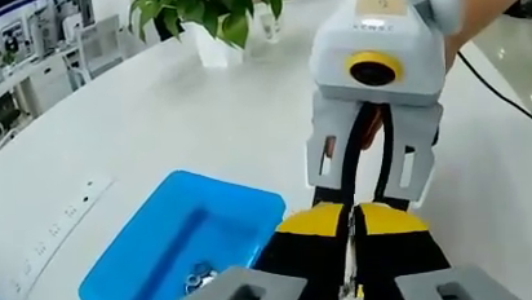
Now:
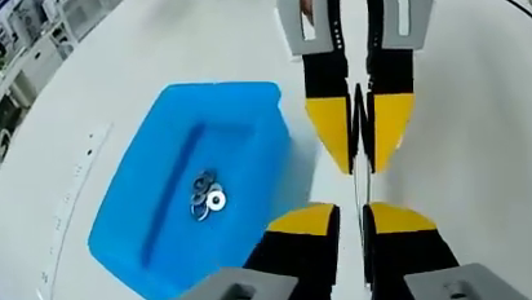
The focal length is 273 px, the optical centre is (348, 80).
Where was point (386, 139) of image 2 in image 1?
hidden
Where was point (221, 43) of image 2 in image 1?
[231, 131]
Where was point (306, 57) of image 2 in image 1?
[318, 188]
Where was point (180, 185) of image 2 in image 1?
[175, 263]
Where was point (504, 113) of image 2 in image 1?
[501, 231]
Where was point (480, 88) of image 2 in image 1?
[480, 207]
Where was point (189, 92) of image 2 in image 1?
[196, 182]
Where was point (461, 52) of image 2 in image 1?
[465, 170]
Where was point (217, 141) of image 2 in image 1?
[217, 231]
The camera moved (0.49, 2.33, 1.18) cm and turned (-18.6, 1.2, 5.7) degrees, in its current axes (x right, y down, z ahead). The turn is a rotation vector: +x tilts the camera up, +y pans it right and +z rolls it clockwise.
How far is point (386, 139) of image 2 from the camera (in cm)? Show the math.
Match in image 1: hidden, so can't triangulate
Depth ≈ 13.7 cm
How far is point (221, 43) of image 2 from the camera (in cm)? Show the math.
Match in image 1: (231, 131)
Lens distortion: too large to triangulate
Depth ≈ 34.6 cm
